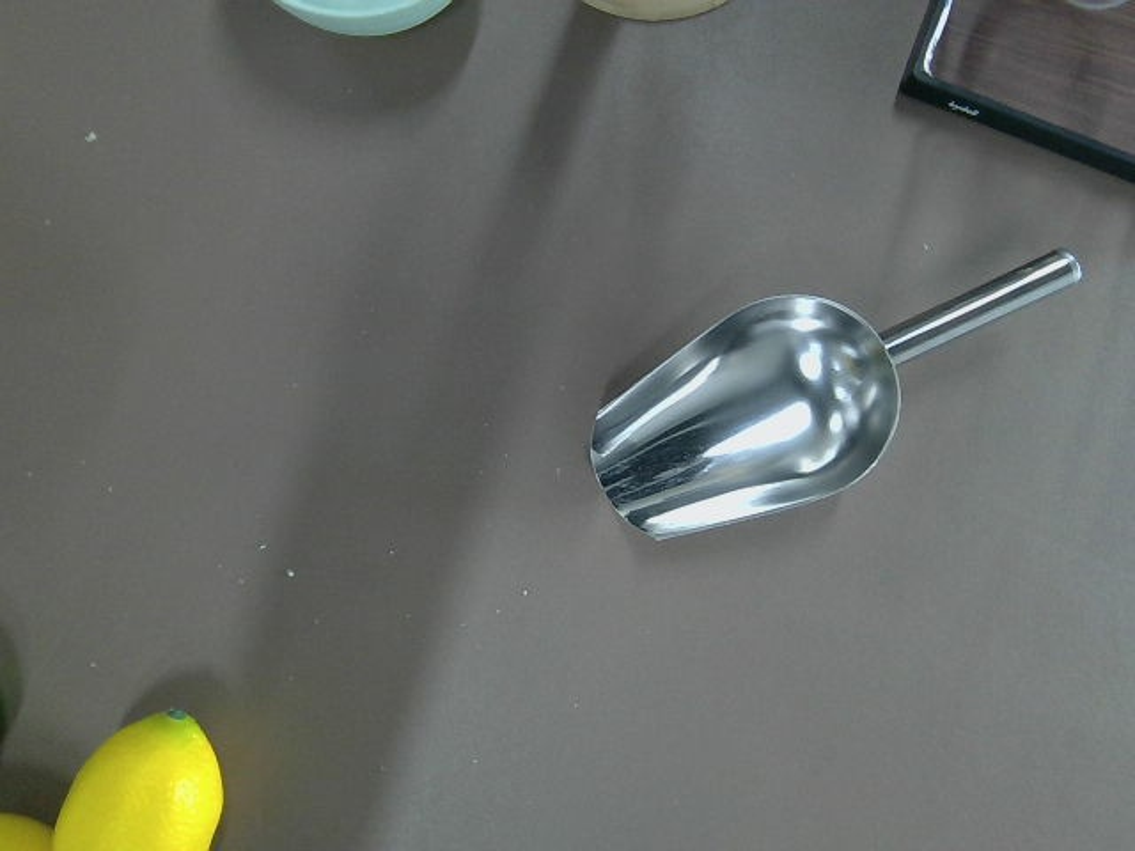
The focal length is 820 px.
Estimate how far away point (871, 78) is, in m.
0.434
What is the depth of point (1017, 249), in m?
0.430
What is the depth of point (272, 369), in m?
0.417
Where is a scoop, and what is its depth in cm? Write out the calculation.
Pixel: (745, 417)
Edges: (605, 492), (1075, 257)
Apparent span = √((1075 − 605)² + (492 − 257)²) = 525 px
Physical span ≈ 24.4 cm
Distance = focal length × physical span ÷ apparent span = 820 × 24.4 ÷ 525 = 38.1 cm
